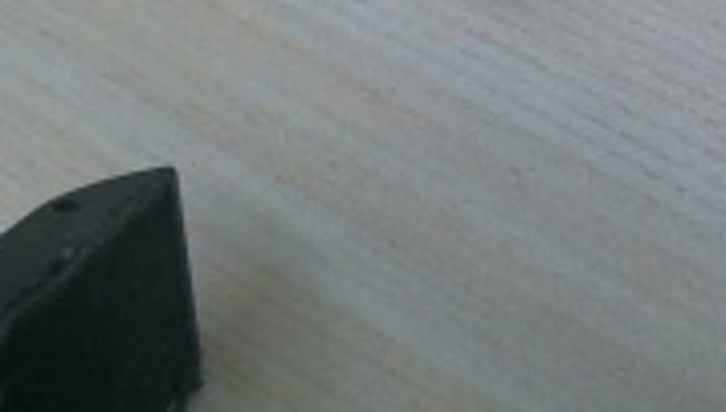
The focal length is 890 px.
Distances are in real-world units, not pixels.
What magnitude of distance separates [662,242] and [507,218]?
0.060 ft

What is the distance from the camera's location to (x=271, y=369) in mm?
104

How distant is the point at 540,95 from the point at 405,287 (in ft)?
0.095

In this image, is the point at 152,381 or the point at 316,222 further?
the point at 316,222

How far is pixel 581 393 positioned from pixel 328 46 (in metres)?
0.054

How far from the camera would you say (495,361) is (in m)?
0.099

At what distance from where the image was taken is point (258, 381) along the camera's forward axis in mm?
104

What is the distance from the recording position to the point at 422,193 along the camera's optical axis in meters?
0.107

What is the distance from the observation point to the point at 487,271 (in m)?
0.102

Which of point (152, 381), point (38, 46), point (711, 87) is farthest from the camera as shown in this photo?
point (38, 46)

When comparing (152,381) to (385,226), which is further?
(385,226)

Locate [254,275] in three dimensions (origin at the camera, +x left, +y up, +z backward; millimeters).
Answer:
(12, -8, -108)

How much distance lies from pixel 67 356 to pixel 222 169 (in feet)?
0.145

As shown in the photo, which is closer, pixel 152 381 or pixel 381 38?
pixel 152 381

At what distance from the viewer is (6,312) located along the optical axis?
0.067 m

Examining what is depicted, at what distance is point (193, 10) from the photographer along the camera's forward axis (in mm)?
122

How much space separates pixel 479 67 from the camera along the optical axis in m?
0.111

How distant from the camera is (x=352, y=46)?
11.6 cm

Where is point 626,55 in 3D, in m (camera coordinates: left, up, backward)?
(-0.033, 0.019, -0.108)

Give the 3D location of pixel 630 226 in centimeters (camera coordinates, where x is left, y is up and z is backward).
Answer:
(-3.1, -0.3, -10.1)

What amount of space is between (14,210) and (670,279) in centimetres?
7.9

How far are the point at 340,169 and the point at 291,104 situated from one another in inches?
0.44

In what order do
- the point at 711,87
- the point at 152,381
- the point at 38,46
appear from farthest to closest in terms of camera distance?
1. the point at 38,46
2. the point at 711,87
3. the point at 152,381
